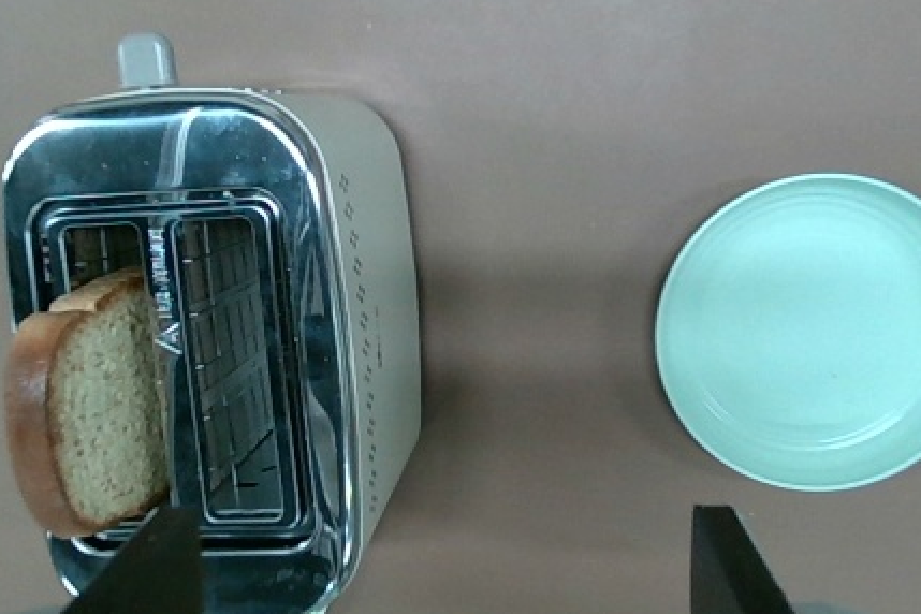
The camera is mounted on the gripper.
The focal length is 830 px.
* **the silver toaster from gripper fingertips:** 222 mm
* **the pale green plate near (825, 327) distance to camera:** 516 mm
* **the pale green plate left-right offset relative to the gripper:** 210 mm right
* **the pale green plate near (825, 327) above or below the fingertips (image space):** above
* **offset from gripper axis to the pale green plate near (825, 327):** 210 mm right and 42 mm down
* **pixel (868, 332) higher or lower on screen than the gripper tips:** higher
